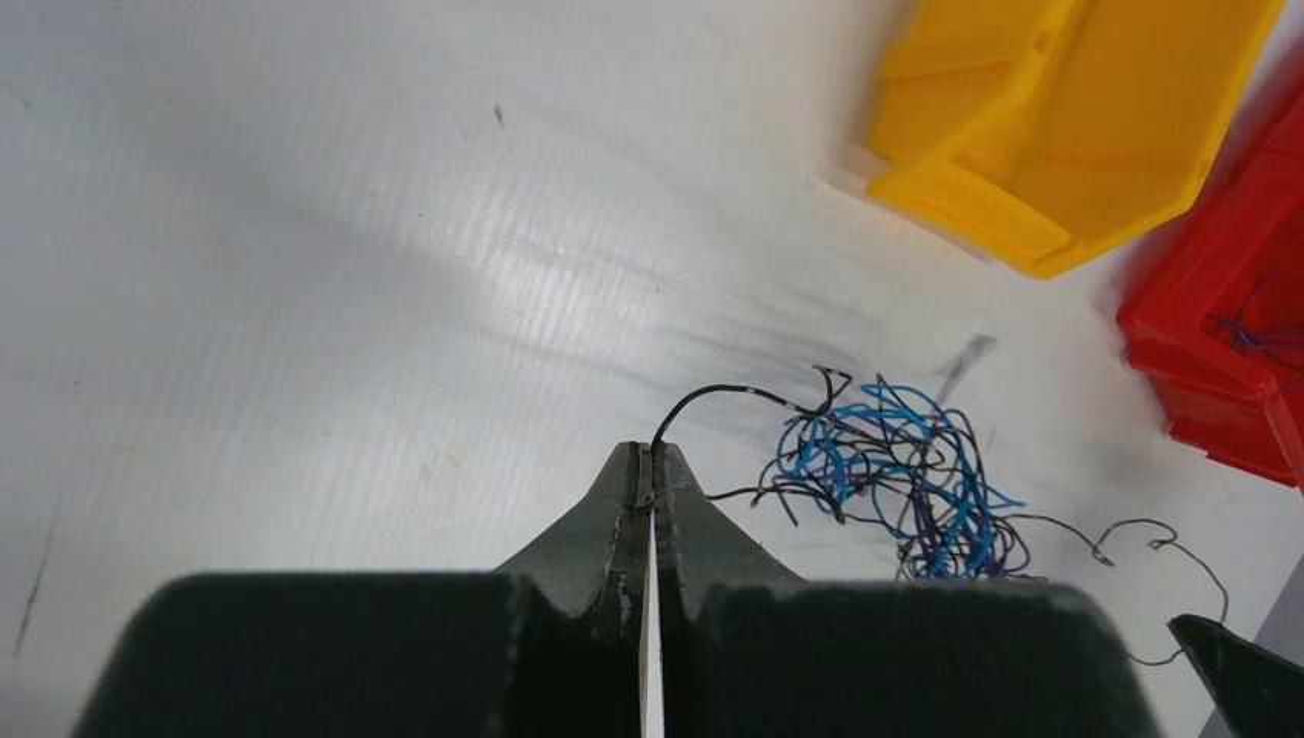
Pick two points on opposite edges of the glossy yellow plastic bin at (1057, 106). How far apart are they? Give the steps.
True span ≈ 13.7 cm
Opposite edges: (872, 139), (1221, 139)
Apparent span = 1221 − 872 = 349 px
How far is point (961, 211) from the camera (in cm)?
27.8
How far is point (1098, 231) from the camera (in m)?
0.291
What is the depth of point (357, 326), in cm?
22.9
